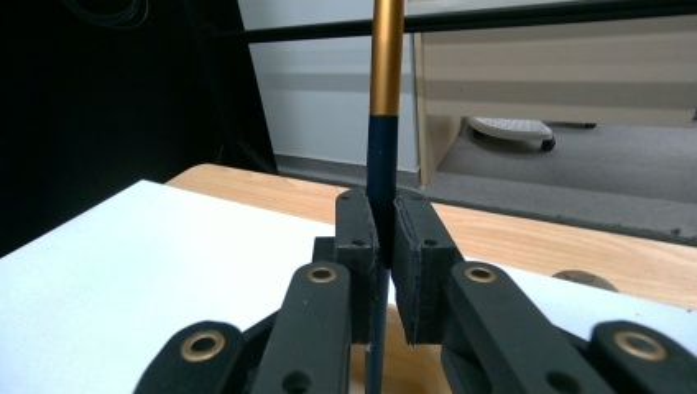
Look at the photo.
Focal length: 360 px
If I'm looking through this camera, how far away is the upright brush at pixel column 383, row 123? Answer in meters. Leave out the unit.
0.097
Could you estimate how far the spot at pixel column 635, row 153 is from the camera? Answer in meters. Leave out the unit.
1.521
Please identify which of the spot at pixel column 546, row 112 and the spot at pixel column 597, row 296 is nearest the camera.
spot at pixel column 597, row 296
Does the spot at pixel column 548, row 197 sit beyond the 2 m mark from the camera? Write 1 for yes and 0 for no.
0
